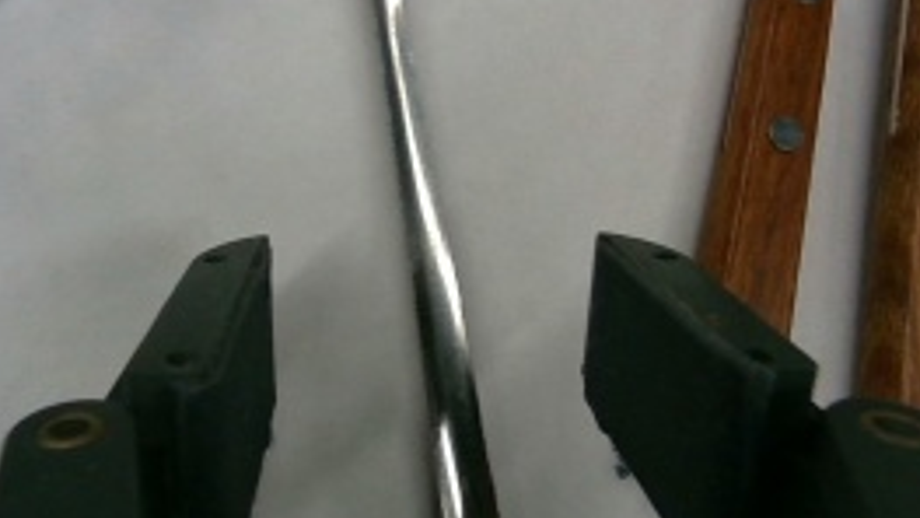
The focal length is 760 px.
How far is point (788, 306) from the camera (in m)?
0.122
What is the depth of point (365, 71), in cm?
13.0
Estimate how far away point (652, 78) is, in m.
0.136
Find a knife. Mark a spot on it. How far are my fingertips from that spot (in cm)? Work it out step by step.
Where the fingertips would meet: pixel (435, 292), depth ≈ 11.4 cm
Knife: pixel (750, 253), depth ≈ 12.3 cm
Ahead = object depth − fingertip depth = 12.3 − 11.4 = 0.9 cm
Right of the fingertips ≈ 5.2 cm
Down from the fingertips ≈ -0.6 cm
Total distance = √(ahead² + right² + down²) = √(0.9² + 5.2² + (-0.6)²) = 5.3 cm
